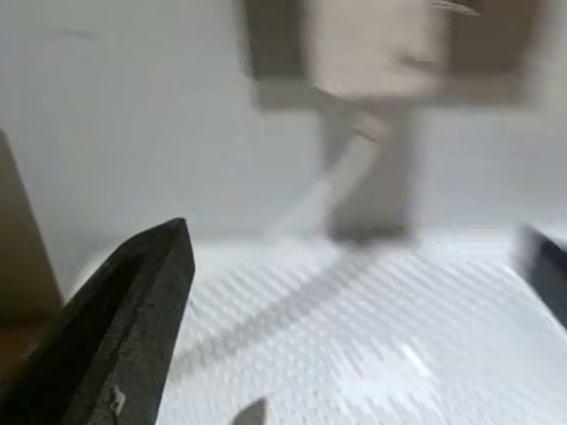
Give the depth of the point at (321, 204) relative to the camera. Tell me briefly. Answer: The point at (321, 204) sits 28.6 cm from the camera.
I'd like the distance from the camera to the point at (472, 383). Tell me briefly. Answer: The range from the camera to the point at (472, 383) is 27.4 cm.
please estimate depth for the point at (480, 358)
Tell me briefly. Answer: The distance between the lens and the point at (480, 358) is 28.0 cm.
